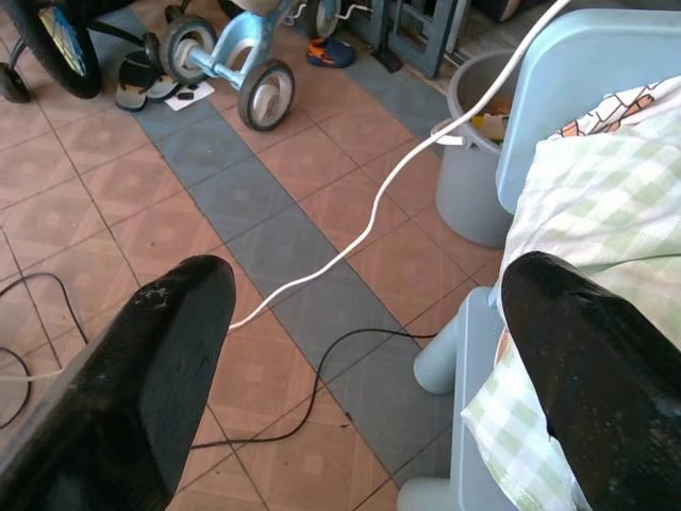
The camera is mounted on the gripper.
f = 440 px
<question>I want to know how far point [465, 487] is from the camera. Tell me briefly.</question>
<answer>The camera is separated from point [465, 487] by 44.5 centimetres.</answer>
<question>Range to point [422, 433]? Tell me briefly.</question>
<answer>Along the camera's viewing axis, point [422, 433] is 75.6 centimetres out.</answer>
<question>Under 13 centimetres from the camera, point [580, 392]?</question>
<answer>yes</answer>
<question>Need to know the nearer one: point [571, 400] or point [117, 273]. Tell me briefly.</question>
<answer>Of point [117, 273] and point [571, 400], the one nearer the lens is point [571, 400].</answer>
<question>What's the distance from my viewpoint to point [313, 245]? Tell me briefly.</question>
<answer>From the lens, point [313, 245] is about 93.6 centimetres away.</answer>
